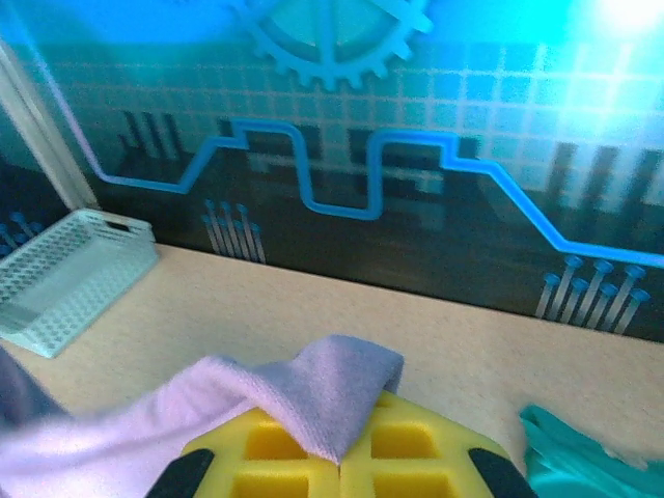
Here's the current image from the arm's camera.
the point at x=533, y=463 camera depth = 43.5 cm.
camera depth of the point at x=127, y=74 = 63.8 cm.
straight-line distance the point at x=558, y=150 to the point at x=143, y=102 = 62.0 cm.
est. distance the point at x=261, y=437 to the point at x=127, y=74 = 72.1 cm.
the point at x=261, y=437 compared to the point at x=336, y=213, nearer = The point at x=261, y=437.
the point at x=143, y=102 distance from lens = 66.3 cm.
